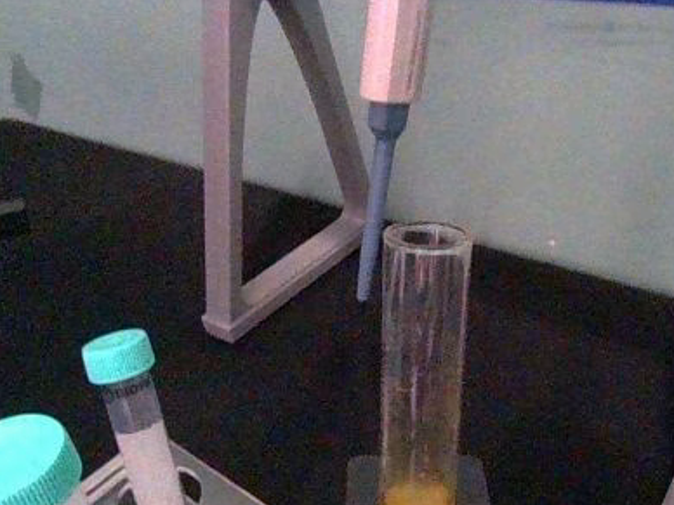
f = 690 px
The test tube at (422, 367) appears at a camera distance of 12.5 cm.
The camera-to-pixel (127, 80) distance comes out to 68.0 cm.
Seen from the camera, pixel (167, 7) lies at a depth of 59.6 cm.
